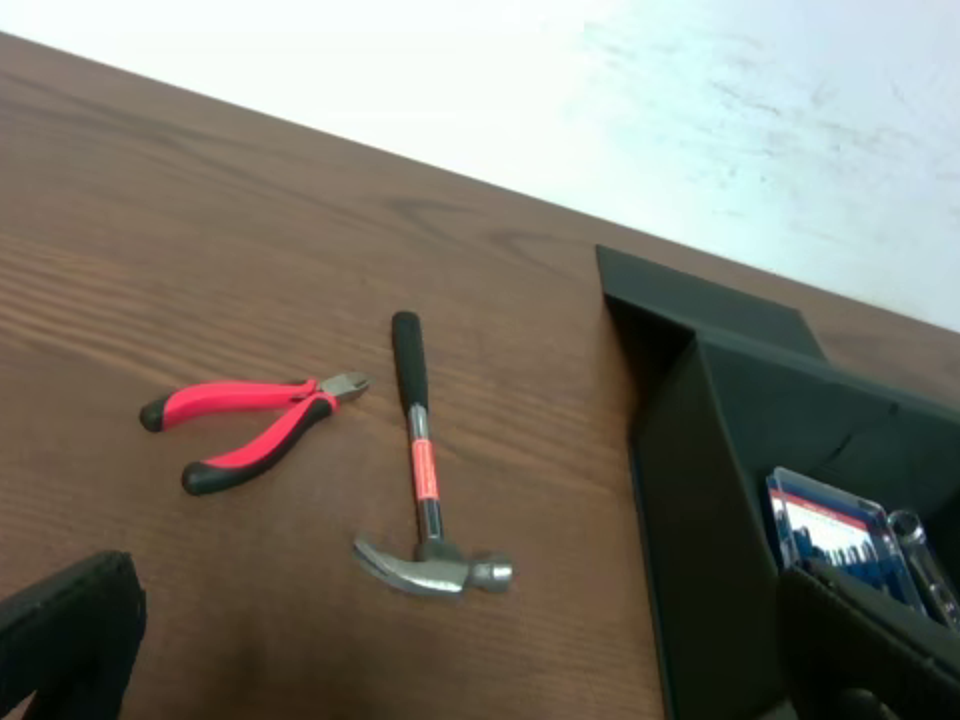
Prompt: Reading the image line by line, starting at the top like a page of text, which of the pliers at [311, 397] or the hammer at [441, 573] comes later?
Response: the hammer

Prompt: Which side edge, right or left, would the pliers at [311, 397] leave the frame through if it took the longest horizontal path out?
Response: right

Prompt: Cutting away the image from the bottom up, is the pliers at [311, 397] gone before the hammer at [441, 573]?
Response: no

